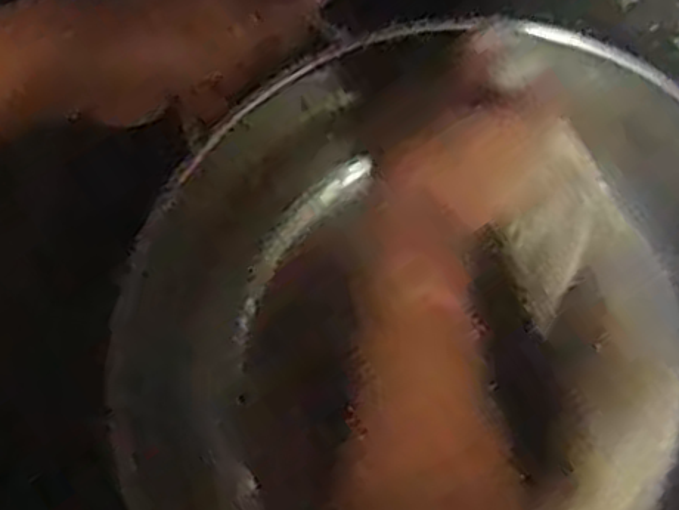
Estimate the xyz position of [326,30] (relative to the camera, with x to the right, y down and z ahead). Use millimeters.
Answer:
(-6, -114, 515)

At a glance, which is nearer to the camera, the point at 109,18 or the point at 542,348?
the point at 109,18

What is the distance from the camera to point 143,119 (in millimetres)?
501

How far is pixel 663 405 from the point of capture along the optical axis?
0.552m

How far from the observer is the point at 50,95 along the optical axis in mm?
462

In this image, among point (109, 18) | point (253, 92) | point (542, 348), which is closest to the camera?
point (109, 18)

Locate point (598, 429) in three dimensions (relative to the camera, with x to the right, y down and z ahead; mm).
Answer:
(147, 99, 565)

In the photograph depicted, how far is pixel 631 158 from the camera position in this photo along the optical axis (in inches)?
21.87

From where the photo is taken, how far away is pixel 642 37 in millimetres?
568

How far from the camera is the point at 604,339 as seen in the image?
568 mm

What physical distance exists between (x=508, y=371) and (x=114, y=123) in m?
0.260

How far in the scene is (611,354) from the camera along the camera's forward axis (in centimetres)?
56.6

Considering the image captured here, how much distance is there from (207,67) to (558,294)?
235 millimetres

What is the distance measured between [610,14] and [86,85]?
294 mm

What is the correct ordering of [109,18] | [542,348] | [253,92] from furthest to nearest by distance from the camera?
1. [542,348]
2. [253,92]
3. [109,18]

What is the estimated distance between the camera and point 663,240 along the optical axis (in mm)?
556

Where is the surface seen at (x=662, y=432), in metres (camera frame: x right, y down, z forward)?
(0.179, 0.099, 0.549)

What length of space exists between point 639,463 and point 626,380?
4.6 cm

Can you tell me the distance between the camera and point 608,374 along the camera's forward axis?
567 mm

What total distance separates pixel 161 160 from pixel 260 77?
6.4 cm

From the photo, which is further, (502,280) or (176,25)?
(502,280)

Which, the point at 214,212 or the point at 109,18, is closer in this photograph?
the point at 109,18

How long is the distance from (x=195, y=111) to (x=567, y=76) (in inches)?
7.81
